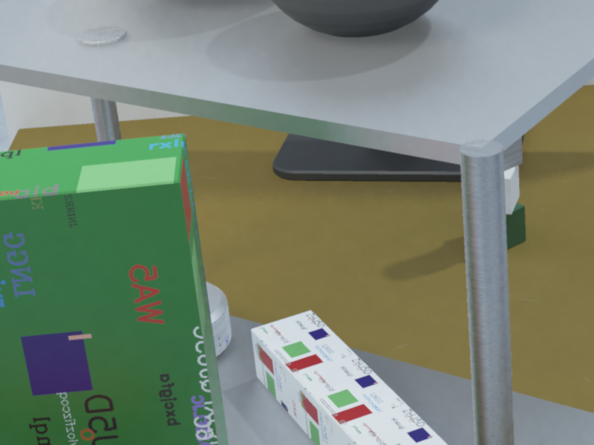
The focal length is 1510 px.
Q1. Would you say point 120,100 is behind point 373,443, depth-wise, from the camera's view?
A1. no

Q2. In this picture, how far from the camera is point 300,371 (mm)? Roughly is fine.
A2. 966 mm

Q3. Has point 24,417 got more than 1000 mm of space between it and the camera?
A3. no

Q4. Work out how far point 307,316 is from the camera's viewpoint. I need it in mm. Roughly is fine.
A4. 1029 mm

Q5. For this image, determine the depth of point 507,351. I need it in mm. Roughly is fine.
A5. 653 mm

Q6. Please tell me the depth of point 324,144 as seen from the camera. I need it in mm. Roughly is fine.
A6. 1385 mm

